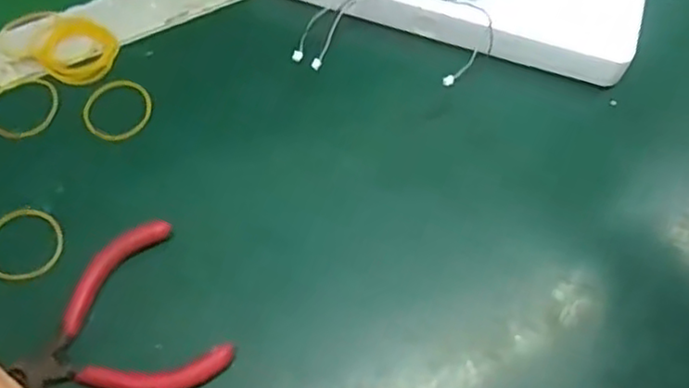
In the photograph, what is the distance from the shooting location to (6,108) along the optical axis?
0.397 m

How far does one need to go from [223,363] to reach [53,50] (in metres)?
0.220

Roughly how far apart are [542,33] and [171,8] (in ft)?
0.763

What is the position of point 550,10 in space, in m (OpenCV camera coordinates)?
(0.129, -0.115, 0.410)

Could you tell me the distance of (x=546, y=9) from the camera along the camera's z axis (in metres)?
0.409

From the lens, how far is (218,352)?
1.081 ft

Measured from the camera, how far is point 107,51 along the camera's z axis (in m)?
0.414

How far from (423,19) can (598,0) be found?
0.112 meters

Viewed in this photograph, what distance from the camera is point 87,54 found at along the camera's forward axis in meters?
0.412

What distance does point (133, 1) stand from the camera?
43.0 cm

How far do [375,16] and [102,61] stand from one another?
166 millimetres

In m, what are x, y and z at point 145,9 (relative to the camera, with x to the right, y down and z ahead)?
(-0.124, -0.115, 0.427)

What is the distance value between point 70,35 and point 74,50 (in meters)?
0.011

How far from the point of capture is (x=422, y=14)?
406 millimetres

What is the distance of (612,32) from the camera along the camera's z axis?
0.398m

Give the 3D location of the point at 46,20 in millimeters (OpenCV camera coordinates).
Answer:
(-183, -107, 426)

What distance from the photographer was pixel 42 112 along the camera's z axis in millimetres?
397

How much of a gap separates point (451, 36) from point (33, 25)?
0.259m
